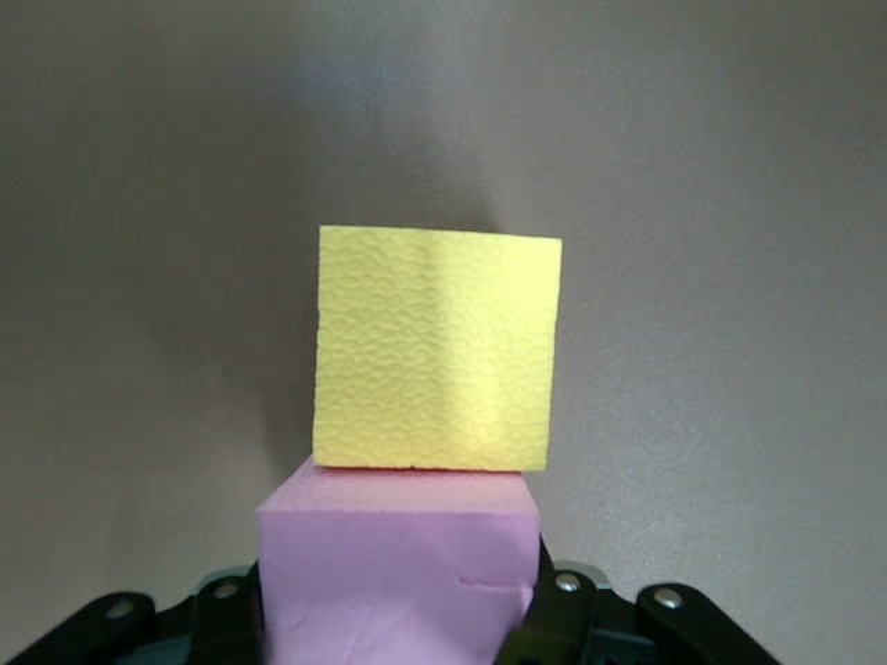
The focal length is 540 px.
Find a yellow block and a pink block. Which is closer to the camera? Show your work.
Yellow block: pixel (435, 335), depth: about 13.7 cm
Pink block: pixel (390, 567), depth: about 10.7 cm
Depths: 10.7 < 13.7
Closer: pink block
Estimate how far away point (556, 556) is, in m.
0.201
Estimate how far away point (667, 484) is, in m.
0.197
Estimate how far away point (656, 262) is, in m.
0.191
